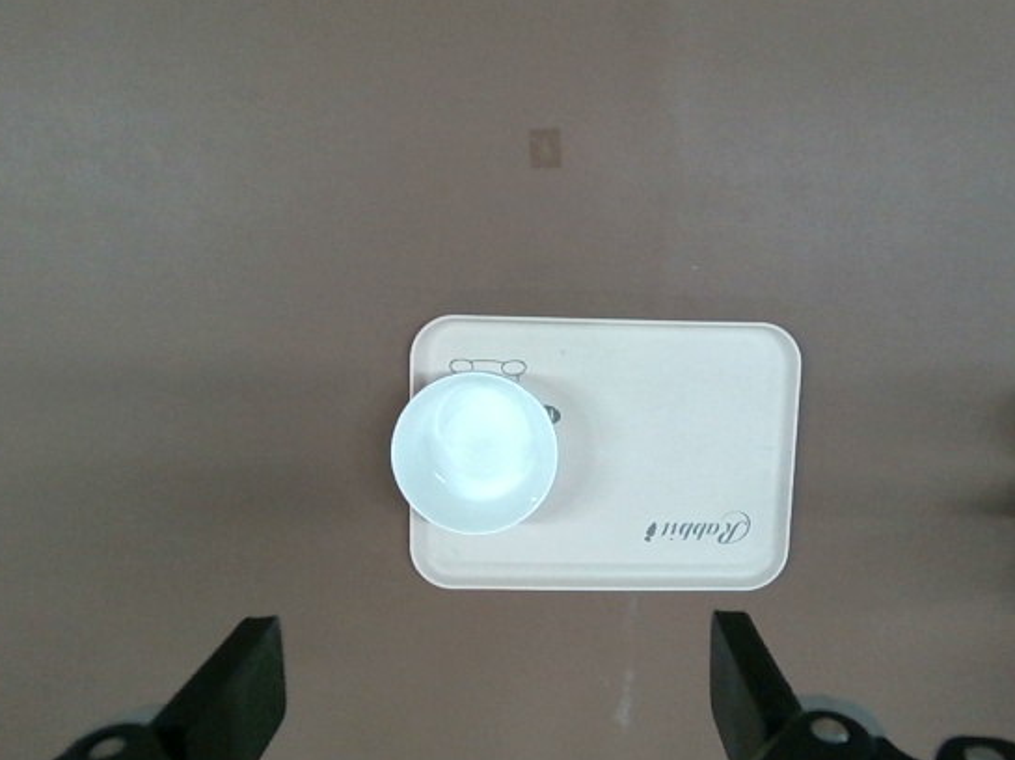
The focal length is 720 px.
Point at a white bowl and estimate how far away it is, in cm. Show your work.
Location: (475, 438)
Edge pixels: (392, 453), (557, 453)
Size in the image = 557 - 392 = 165 px
Physical size ~ 11.9 cm
Distance = focal length * physical size / size in the image = 720 * 11.9 / 165 = 51.9 cm
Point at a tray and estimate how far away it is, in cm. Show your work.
Location: (675, 412)
Edge pixels: (601, 590), (606, 322)
Size in the image = sqrt((606 - 601)**2 + (590 - 322)**2) = 268 px
Physical size ~ 21.9 cm
Distance = focal length * physical size / size in the image = 720 * 21.9 / 268 = 58.8 cm
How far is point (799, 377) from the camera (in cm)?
57.6
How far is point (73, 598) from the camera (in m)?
0.576
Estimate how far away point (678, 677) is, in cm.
60.3
